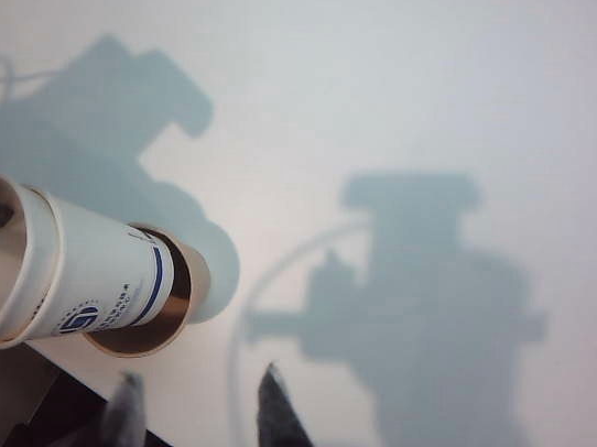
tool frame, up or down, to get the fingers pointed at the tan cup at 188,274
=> Down.
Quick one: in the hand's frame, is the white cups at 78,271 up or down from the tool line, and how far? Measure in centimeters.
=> Down by 6.0 cm.
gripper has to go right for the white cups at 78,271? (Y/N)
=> N.
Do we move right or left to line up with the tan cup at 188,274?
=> Left.
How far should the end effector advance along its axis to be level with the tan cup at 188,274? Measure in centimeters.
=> 15.8 cm.
